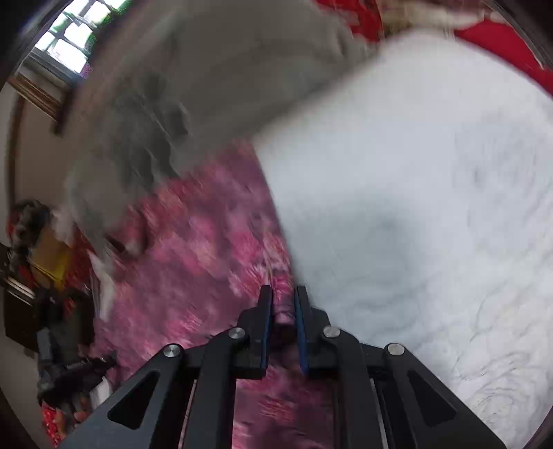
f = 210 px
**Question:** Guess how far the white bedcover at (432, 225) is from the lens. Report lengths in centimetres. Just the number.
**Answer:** 9.2

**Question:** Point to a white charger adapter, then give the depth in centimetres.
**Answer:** not in the image

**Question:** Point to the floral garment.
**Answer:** (194, 256)

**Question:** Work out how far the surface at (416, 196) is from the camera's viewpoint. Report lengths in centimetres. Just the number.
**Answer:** 10.3

